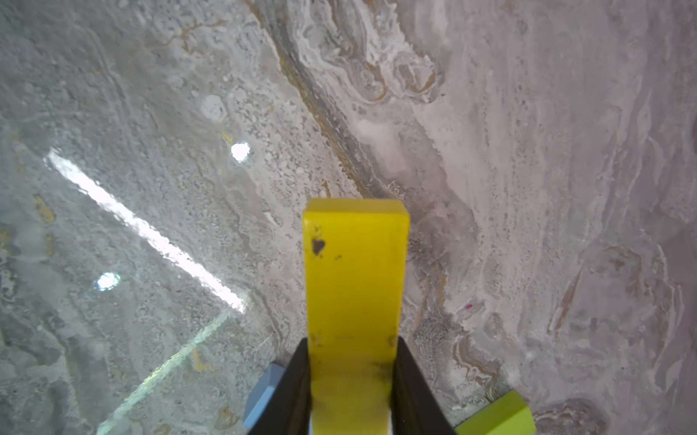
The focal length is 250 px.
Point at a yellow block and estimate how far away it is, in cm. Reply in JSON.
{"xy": [354, 231], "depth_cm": 6.5}
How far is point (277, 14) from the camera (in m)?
0.105
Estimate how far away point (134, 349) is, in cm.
12.7
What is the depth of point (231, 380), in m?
0.143
